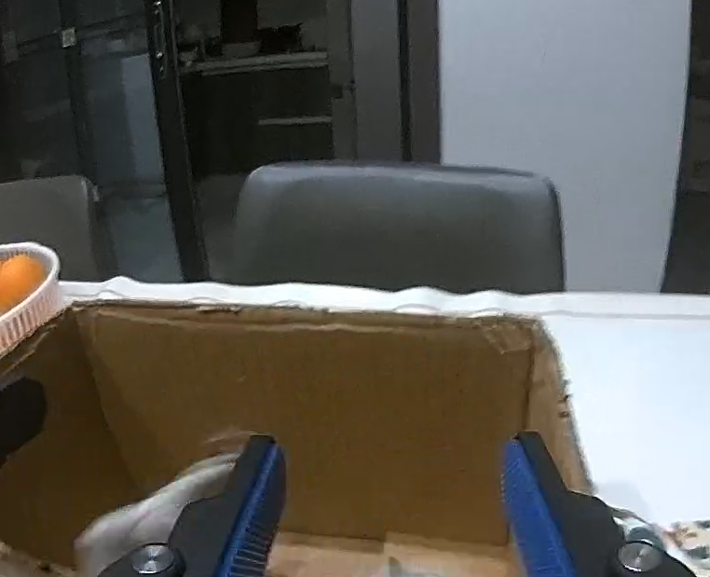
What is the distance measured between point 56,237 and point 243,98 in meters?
2.814

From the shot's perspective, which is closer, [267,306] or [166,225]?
[267,306]

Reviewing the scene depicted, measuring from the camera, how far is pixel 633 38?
1.106m

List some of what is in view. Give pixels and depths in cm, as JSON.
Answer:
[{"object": "cardboard box", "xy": [310, 373], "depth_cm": 25.5}]

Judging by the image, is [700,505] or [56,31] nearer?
[700,505]

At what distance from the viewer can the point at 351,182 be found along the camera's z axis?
0.621 meters

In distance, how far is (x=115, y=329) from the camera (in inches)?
10.52

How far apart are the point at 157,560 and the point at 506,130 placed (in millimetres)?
1320

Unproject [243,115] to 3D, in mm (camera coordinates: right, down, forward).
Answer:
(-678, -1041, 3318)

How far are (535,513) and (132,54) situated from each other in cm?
170.3

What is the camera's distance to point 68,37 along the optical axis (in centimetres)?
146.9

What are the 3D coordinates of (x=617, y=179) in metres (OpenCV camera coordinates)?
(0.626, -0.265, 1.262)

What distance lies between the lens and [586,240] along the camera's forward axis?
1348 mm

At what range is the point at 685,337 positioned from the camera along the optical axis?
46.7 centimetres

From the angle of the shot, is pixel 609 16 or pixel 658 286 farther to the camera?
pixel 658 286

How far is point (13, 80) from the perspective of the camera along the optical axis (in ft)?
5.191

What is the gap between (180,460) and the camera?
301 millimetres

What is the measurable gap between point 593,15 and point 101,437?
1.263 metres
